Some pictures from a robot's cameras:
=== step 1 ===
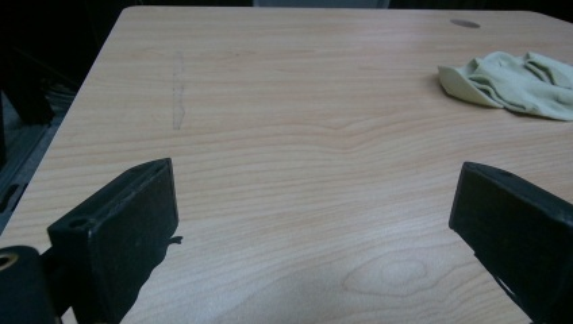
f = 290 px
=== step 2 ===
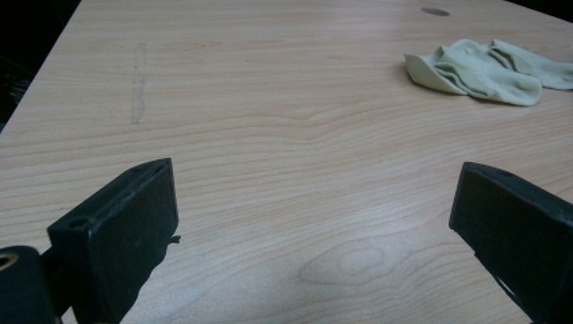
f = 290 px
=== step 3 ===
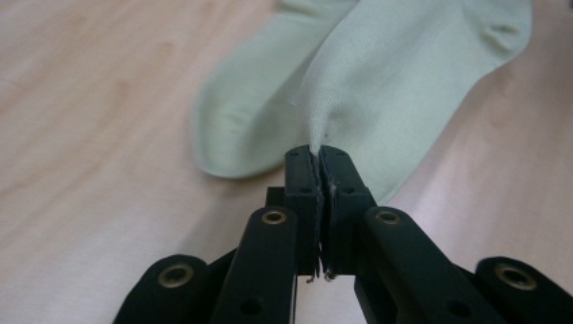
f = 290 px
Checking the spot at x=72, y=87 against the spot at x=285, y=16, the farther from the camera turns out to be the spot at x=285, y=16.
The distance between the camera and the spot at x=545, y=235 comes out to 0.177 metres.
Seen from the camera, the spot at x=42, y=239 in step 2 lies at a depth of 0.136 metres.
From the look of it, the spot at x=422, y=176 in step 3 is 0.184 metres from the camera.
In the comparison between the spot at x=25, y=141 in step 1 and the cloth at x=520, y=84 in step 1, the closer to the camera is the cloth at x=520, y=84 in step 1.
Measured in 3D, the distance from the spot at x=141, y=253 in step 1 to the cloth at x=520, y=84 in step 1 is 0.365 metres.
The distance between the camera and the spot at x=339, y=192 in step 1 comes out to 0.179 metres.
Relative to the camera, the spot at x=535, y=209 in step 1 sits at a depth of 0.064 metres.
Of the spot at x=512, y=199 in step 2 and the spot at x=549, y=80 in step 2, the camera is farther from the spot at x=549, y=80 in step 2.
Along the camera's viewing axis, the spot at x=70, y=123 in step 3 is 0.180 metres out.
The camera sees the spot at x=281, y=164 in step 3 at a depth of 0.179 metres.
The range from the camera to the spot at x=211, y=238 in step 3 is 0.161 metres.
